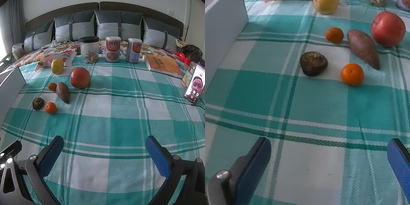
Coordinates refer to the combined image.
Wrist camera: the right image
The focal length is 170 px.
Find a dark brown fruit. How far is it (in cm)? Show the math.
Position in the image: (313, 63)
Endpoints: (301, 68), (326, 58)
Size in the image = sqrt((326 - 301)^2 + (68 - 58)^2) = 27 px
Real size: about 4.0 cm
Depth = focal length * real size / size in the image = 170 * 4.0 / 27 = 25.2 cm
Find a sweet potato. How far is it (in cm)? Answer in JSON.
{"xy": [363, 49], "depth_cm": 26.1}
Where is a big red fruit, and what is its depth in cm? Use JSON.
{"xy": [388, 29], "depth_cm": 26.3}
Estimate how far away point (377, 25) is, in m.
0.274
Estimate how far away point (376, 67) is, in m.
0.264
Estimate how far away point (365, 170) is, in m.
0.182
